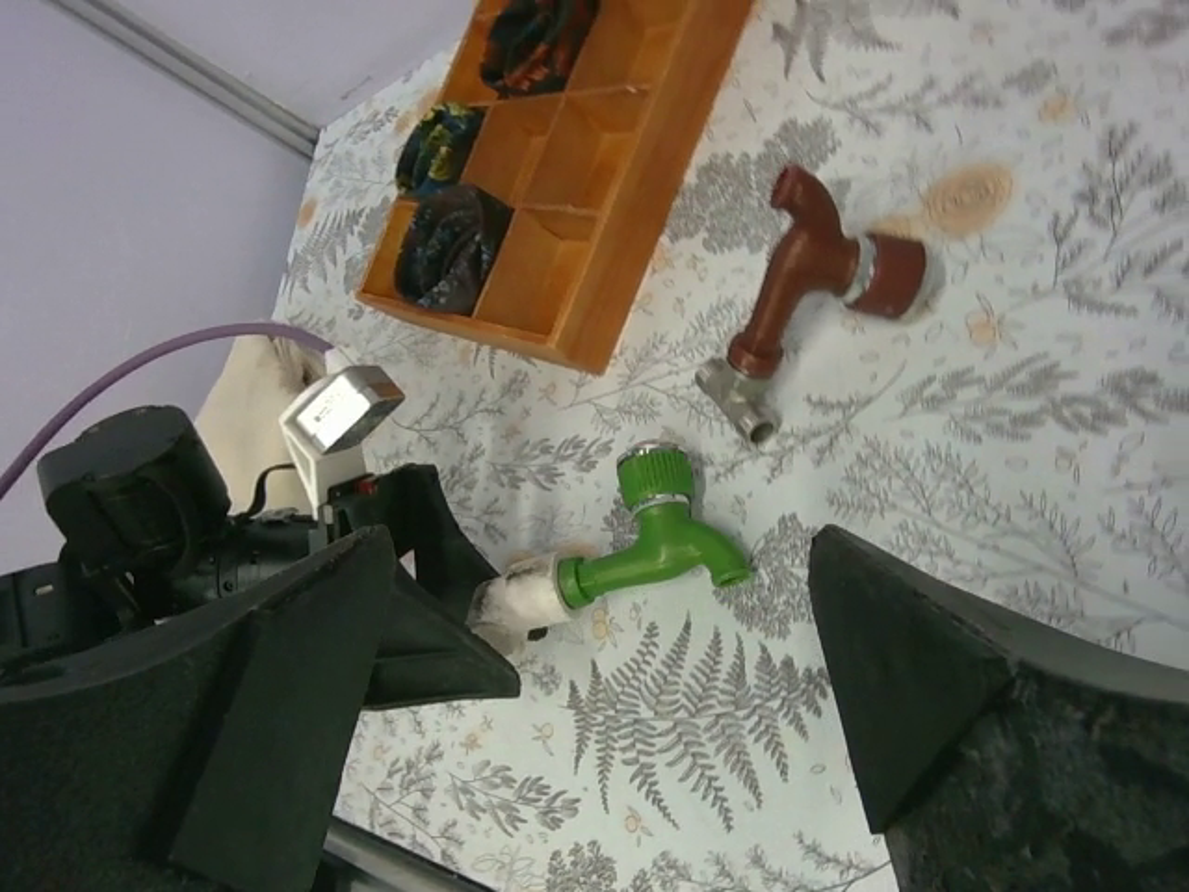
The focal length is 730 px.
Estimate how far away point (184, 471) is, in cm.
32.1
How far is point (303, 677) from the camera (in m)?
0.108
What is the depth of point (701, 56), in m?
0.446
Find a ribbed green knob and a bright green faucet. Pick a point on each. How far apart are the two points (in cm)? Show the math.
Ribbed green knob: at (654, 469), depth ≈ 37.4 cm
Bright green faucet: at (675, 543), depth ≈ 35.9 cm
Offset across the image ≈ 3.7 cm
Depth offset = 37.4 - 35.9 = 1.5 cm
Total distance = sqrt(offset across the image^2 + depth offset^2) = sqrt(3.7^2 + 1.5^2) = 4.0 cm
